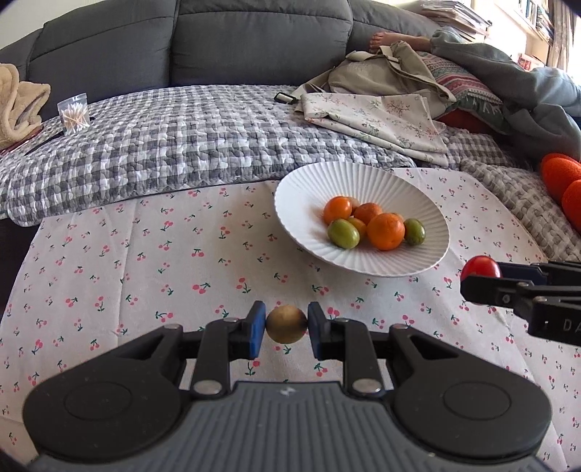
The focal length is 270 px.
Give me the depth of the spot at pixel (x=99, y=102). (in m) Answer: That's 0.586 metres.
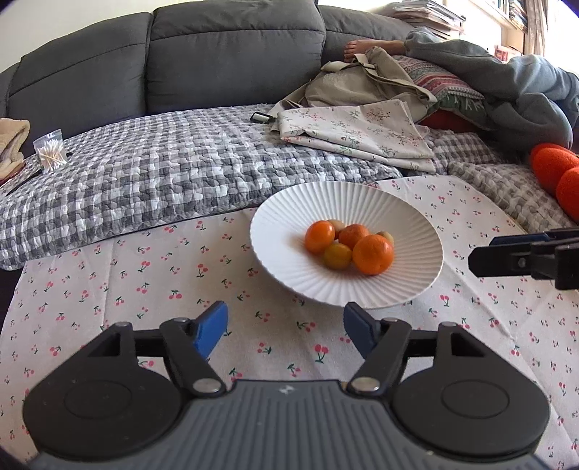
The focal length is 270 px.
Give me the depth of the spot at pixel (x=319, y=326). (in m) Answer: That's 0.239 metres.
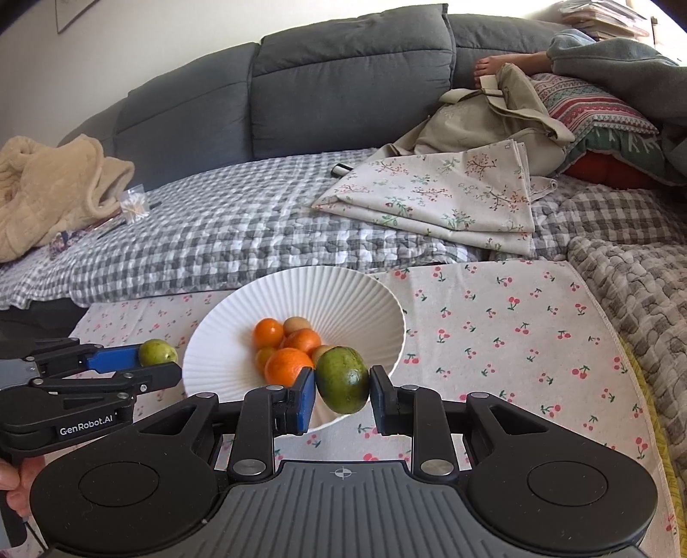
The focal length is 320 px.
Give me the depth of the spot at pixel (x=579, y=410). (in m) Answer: That's 0.198 metres.
